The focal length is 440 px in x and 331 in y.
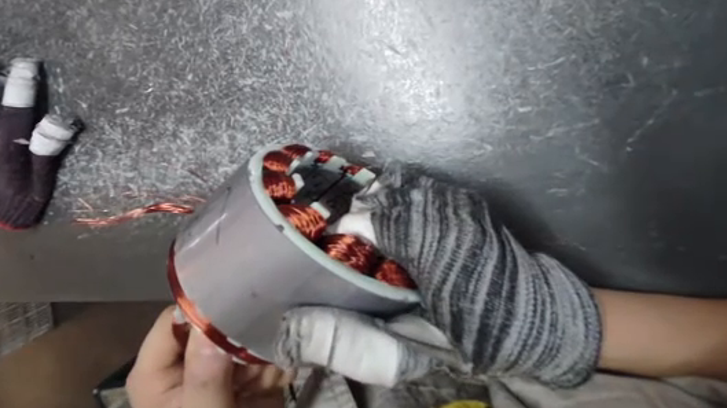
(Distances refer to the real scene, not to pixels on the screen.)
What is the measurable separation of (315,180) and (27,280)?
0.355 m

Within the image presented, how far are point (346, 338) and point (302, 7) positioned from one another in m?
0.231

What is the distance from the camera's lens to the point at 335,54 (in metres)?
0.249

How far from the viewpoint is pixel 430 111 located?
24.9 centimetres

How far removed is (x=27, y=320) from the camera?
1.615 m

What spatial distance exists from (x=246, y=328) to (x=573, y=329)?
12.5cm

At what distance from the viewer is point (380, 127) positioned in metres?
0.260

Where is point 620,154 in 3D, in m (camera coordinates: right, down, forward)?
(0.127, -0.035, 0.236)

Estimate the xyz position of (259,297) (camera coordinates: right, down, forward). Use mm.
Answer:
(-40, 45, 179)

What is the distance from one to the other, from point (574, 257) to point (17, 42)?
0.469m

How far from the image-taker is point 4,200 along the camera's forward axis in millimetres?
353

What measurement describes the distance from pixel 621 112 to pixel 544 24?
69mm

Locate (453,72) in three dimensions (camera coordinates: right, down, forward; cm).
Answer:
(5.1, -9.7, 23.7)

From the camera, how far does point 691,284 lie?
255mm

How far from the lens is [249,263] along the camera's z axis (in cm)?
17.8

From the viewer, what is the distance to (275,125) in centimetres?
27.9

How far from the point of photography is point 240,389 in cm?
24.0

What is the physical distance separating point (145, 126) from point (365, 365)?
0.857ft
